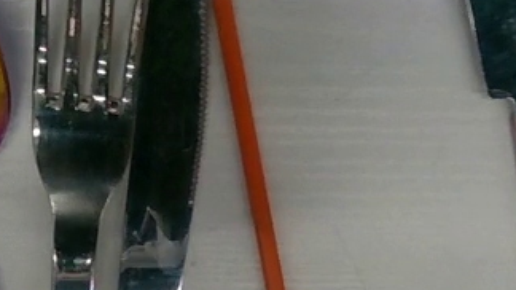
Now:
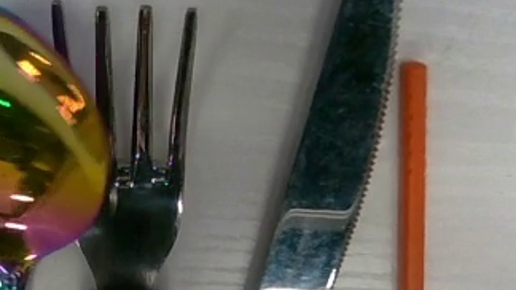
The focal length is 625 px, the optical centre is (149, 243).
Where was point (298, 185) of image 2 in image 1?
[146, 104]
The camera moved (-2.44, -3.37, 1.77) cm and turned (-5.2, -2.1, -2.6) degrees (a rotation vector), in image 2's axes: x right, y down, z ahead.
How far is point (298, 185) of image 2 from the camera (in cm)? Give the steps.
In image 1: (146, 104)
Lens distortion: small
Corrected for the turn = (146, 104) rotated by (5.2, 2.1, 2.6) degrees = (177, 44)
Parallax in y = 44 - 185 = -141 px
Pixels from centre = 44 - 243 = -199 px
Depth = (focal length · move down - pixels from centre · move ahead) / parallax = (625 · (-3.37) - (-199) · 1.77) / (-141) = (-2106.25 - (-352.23)) / (-141) = -1754.02 / (-141) = 12.4 cm
